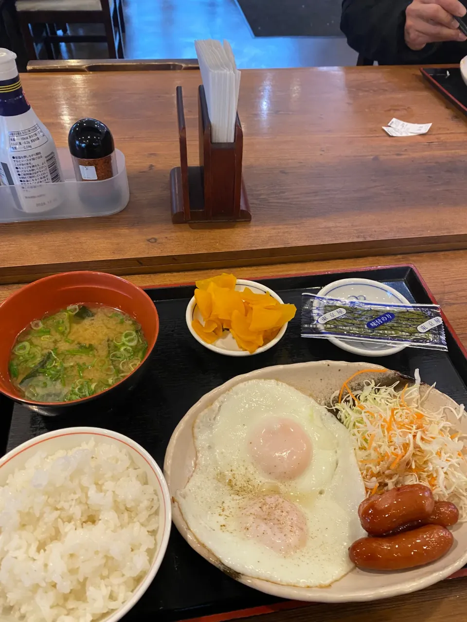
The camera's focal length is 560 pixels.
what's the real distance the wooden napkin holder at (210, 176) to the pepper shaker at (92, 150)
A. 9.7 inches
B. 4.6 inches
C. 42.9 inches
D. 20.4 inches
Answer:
B.
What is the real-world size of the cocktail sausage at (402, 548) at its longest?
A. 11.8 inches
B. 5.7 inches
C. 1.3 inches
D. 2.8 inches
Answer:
D.
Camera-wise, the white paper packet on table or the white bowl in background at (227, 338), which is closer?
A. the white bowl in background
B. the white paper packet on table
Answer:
A.
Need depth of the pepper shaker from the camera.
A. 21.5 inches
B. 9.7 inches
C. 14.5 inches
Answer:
A.
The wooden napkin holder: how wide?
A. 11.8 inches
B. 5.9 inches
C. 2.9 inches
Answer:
C.
